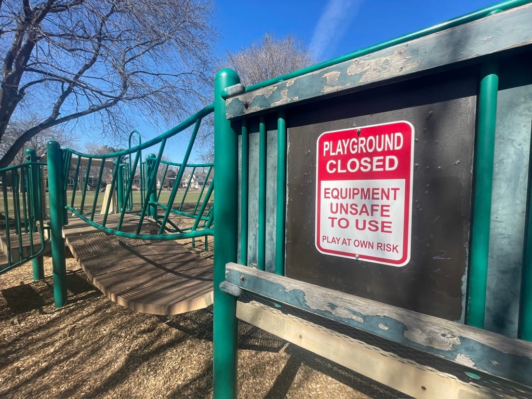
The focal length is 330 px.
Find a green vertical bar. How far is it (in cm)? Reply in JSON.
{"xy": [482, 196], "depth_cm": 85.3}
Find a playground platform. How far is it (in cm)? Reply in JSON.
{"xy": [142, 269], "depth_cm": 274.8}
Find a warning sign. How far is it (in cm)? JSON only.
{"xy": [366, 193], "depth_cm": 106.7}
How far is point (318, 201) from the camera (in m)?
1.19
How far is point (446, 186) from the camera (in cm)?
92.5
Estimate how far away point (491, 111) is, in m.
0.85
